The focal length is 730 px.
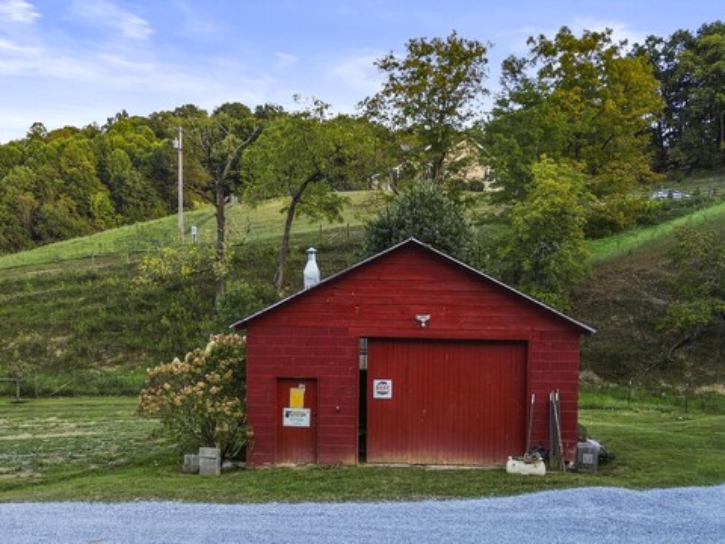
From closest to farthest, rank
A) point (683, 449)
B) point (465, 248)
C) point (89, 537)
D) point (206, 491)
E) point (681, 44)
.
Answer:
point (89, 537)
point (206, 491)
point (683, 449)
point (465, 248)
point (681, 44)

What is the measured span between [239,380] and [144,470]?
262cm

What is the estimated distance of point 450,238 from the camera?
26049 mm

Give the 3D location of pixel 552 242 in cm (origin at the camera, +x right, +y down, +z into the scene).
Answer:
(797, -124, 3062)

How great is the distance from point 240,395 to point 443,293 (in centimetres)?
485

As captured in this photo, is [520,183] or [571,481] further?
[520,183]

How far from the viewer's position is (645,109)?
39628mm

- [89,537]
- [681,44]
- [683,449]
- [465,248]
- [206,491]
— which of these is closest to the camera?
[89,537]

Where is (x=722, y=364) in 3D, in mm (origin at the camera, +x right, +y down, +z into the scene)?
(15344, 3955, 30831)

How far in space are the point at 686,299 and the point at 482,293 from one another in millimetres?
21114

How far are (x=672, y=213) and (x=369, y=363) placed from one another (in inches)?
1533

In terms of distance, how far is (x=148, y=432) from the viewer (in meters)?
20.5

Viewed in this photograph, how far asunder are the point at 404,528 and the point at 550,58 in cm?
3401

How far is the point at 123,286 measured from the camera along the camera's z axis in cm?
4056

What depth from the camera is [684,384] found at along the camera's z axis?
29840 mm

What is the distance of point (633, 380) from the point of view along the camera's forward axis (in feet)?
100

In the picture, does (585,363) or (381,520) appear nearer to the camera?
(381,520)

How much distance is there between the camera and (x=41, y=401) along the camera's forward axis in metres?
28.0

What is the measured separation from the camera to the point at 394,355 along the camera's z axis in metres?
14.9

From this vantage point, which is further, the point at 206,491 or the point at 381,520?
the point at 206,491

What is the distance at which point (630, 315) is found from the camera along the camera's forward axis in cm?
3516

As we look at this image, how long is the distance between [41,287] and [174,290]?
7.82m

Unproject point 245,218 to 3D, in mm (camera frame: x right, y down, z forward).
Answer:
(-9897, -4544, 62415)
